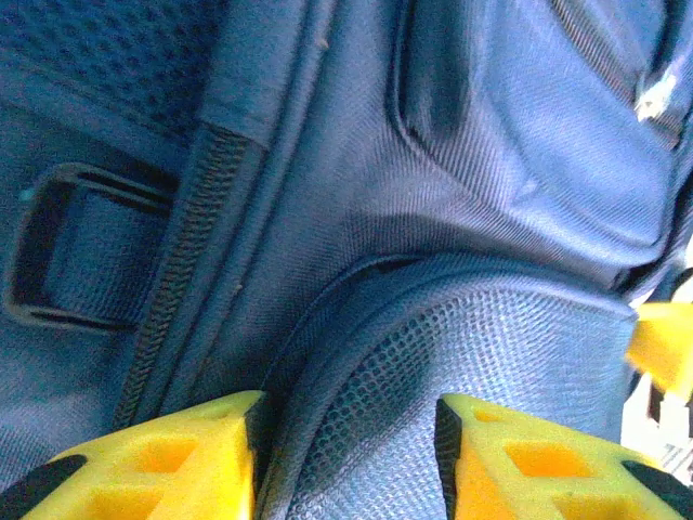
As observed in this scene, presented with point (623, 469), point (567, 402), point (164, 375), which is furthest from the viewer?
point (567, 402)

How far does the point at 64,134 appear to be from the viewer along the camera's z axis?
0.241ft

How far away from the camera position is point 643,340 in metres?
0.178

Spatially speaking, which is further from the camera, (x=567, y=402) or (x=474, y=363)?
(x=567, y=402)

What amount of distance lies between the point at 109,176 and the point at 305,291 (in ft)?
0.145

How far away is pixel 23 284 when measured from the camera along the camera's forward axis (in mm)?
75

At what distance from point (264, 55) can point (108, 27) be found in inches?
1.09

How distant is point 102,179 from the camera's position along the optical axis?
7.7 centimetres

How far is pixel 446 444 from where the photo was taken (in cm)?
8.5

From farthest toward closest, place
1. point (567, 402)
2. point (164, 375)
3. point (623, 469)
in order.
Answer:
1. point (567, 402)
2. point (164, 375)
3. point (623, 469)

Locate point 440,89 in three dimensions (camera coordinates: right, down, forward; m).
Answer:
(0.020, -0.037, 0.090)

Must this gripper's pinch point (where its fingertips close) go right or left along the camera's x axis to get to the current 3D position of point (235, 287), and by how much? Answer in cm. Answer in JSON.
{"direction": "left", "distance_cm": 2.3}

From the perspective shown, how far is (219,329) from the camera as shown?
8.2cm

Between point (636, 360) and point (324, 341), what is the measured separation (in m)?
0.158

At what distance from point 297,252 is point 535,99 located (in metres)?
0.075

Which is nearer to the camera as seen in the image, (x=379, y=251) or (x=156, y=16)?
(x=156, y=16)

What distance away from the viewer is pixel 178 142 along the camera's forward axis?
82mm

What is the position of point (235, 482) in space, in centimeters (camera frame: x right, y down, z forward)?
(-1.8, 3.7, 7.0)

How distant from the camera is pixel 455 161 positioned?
97mm

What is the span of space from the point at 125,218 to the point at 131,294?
0.049ft

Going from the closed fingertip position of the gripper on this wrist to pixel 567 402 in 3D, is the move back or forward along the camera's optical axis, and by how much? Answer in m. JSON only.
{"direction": "forward", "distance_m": 0.039}

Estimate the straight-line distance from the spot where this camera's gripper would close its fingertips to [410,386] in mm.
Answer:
14

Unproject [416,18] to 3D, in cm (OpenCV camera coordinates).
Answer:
(1.4, -4.9, 8.6)

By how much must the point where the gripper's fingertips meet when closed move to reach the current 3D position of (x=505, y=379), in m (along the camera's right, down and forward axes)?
(0.040, -0.003, 0.016)

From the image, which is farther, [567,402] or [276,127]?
[567,402]

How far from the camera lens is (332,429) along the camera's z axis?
0.281ft
